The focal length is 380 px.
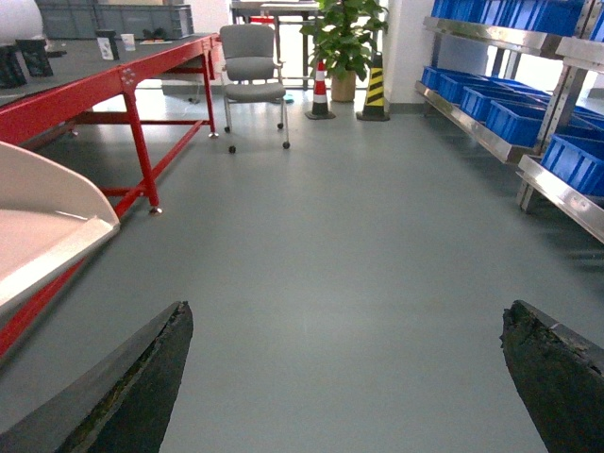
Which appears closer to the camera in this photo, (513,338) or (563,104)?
(513,338)

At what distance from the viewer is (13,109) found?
1.143m

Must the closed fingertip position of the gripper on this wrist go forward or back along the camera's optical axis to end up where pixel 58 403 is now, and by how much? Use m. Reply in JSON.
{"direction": "back", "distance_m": 0.037}

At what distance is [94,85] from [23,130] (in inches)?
19.22

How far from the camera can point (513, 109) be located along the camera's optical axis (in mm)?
2434

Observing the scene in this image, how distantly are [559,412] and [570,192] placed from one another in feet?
6.285

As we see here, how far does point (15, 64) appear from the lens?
1373mm

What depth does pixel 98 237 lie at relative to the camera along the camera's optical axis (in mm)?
277

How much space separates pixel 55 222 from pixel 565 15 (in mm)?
2445

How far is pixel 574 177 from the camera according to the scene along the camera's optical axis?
167.6 cm

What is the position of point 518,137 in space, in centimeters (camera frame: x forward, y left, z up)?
(217.5, -120.5, 55.2)

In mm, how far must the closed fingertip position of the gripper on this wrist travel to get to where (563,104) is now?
2346

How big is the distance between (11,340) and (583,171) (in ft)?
7.575

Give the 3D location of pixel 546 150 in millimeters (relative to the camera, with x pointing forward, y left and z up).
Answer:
(1882, -1186, 411)

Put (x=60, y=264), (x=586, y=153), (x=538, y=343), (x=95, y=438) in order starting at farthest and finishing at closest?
(x=586, y=153) > (x=60, y=264) > (x=538, y=343) > (x=95, y=438)

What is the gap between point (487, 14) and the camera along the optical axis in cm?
250.2

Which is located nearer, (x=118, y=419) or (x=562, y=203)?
(x=118, y=419)

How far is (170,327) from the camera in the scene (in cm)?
8.5

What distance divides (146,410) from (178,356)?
1.5 centimetres

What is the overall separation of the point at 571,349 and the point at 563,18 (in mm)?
2462

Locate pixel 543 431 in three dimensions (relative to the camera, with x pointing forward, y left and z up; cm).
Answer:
(8.1, -5.1, -4.3)

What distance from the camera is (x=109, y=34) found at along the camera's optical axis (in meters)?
1.888

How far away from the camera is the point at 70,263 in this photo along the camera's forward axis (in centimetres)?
26.6

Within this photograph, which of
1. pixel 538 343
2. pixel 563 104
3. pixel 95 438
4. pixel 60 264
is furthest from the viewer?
pixel 563 104

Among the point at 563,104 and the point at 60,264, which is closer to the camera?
the point at 60,264

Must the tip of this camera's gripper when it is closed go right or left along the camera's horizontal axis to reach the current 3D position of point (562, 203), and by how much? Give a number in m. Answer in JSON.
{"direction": "right", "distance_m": 1.120}

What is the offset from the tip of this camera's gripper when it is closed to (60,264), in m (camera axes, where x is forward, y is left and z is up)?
(0.152, 0.177, 0.001)
